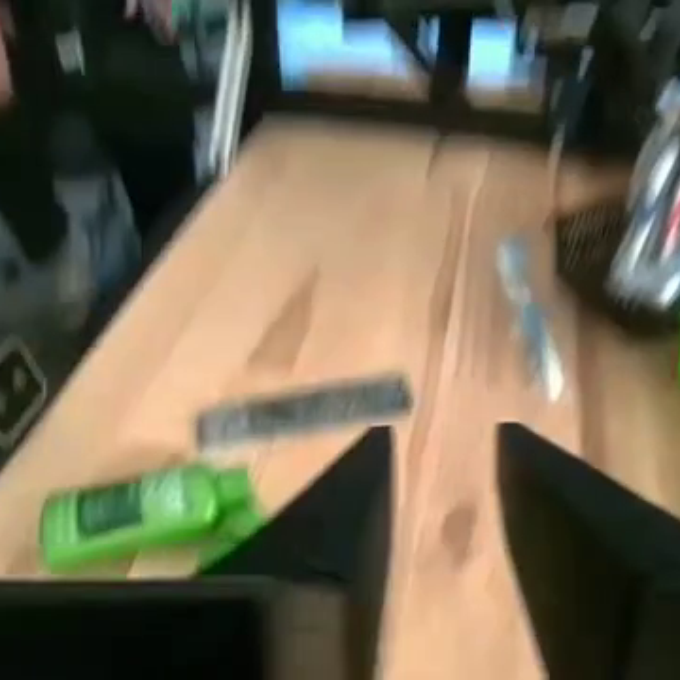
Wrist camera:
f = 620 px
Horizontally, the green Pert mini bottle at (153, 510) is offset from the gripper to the left.
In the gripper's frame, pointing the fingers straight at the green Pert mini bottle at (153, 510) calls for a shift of 13.1 cm to the left and 13.0 cm down.
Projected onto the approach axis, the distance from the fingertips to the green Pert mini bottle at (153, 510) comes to 15.9 cm.
